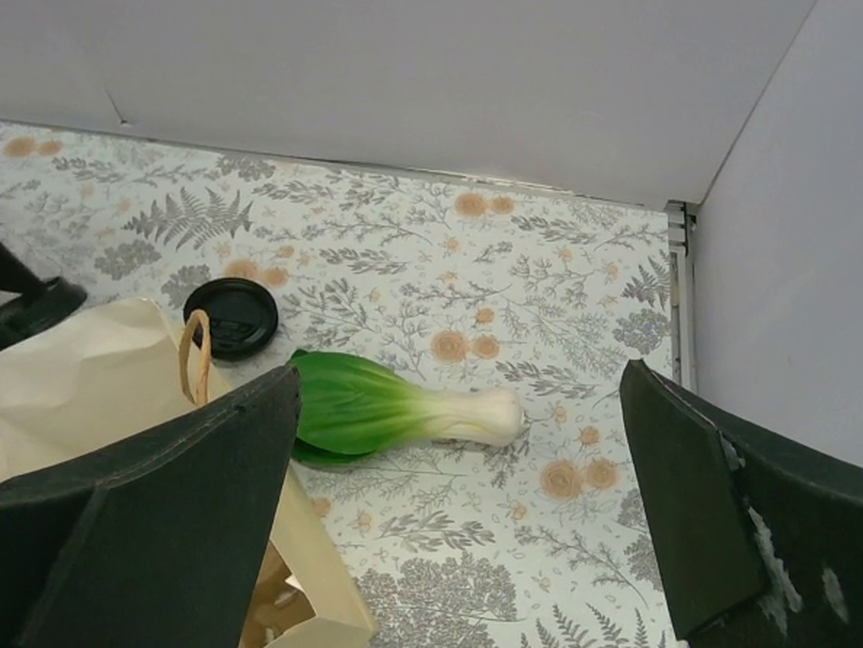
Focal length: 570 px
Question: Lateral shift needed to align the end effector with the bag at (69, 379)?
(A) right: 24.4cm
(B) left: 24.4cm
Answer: (B)

